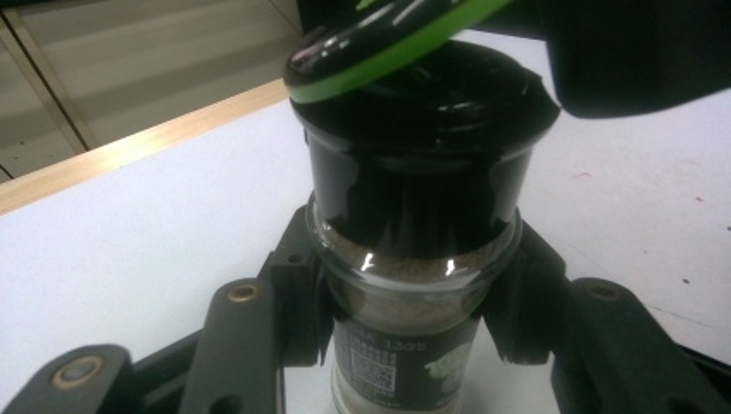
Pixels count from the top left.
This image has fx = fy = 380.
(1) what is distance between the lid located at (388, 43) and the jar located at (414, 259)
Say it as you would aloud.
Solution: Thirty-three millimetres.
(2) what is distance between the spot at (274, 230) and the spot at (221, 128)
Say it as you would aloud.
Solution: One hundred thirty-nine millimetres.
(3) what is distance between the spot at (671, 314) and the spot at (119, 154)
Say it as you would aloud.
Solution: Three hundred eighty-four millimetres.
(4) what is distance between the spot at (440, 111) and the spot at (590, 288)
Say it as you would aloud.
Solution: Forty-four millimetres.
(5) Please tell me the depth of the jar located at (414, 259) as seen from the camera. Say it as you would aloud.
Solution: Sixty-two millimetres.
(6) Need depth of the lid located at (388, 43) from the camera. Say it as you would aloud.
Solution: Forty-seven millimetres.
